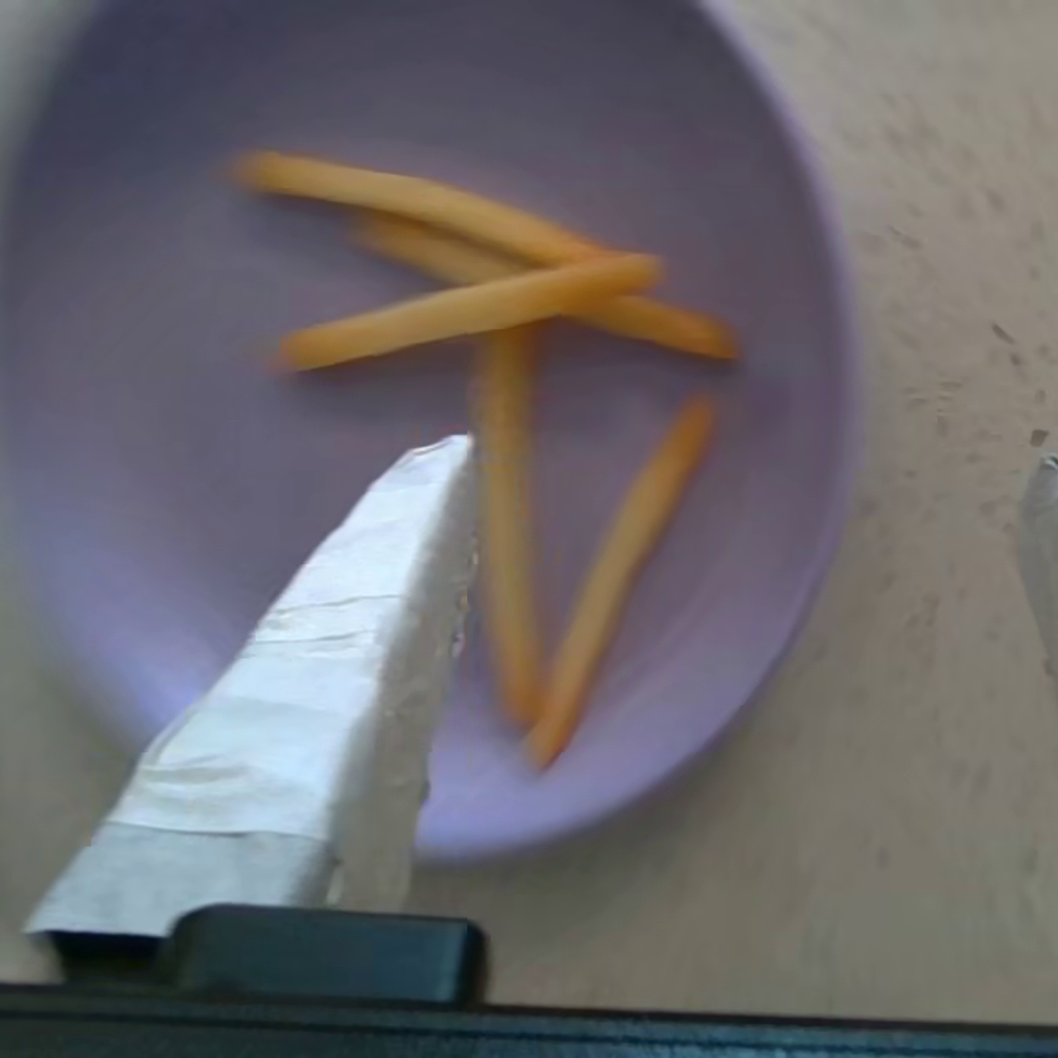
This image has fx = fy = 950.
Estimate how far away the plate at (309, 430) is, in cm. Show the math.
Actual size ~ 18.8 cm
Edge pixels: (0, 430), (853, 430)
Size in pixels = 853 - 0 = 853 px
Distance = focal length * actual size / size in pixels = 950 * 18.8 / 853 = 20.9 cm
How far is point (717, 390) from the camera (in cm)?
20.0
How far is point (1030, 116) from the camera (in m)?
0.175
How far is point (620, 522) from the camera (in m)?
0.204
